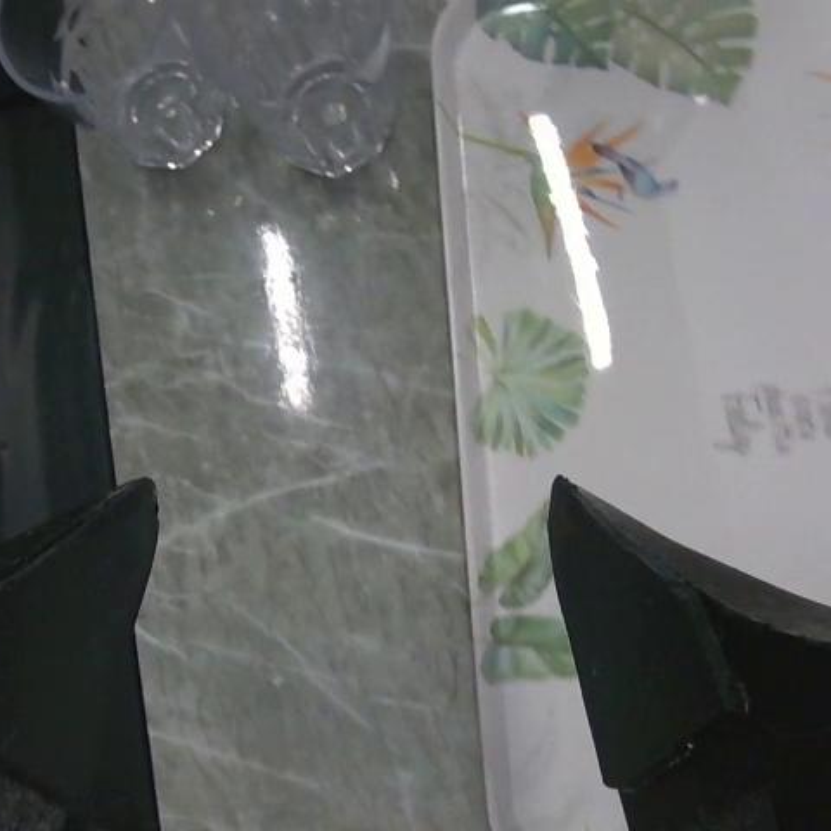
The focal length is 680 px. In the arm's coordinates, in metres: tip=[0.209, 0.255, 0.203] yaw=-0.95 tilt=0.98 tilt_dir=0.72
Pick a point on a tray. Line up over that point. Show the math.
Tray: pixel (677, 177)
Going straight down, the gripper lands at: (423, 487)
Error right in the picture: about 0.124 m
Error up in the picture: about 0.149 m
Picture right, in the arm's axes = (cos(yaw), sin(yaw)) = (cos(-0.95), sin(-0.95)) = (0.582, -0.813)
Picture up, in the arm's axes = (-sin(yaw), cos(yaw)) = (0.813, 0.582)
Move = error right * picture right + error up * picture up = 0.124 * (0.582, -0.813) + 0.149 * (0.813, 0.582) = (0.193, -0.014) m
Target = tip + move = (0.209, 0.255) + (0.193, -0.014) = (0.402, 0.241) m
Distance to move = sqrt(0.193^2 + (-0.014)^2) = 0.194 m
Lined up before moving (within 0.02 m)? 0.194 >= 0.02, so no
